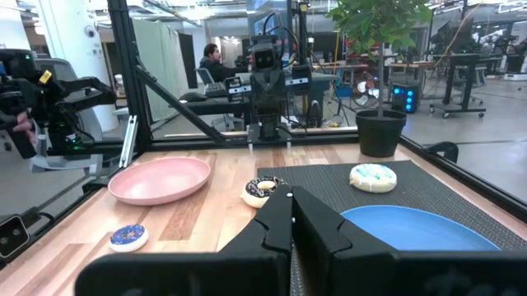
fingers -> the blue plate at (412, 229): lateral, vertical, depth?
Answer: 7.6 inches to the right, 6.8 inches down, 8.1 inches forward
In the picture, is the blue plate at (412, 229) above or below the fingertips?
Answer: below
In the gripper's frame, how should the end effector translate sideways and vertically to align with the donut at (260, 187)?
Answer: 0.7 inches to the left, 6.8 inches down
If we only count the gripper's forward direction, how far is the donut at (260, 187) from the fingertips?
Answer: 12.7 inches
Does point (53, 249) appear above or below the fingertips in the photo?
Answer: below
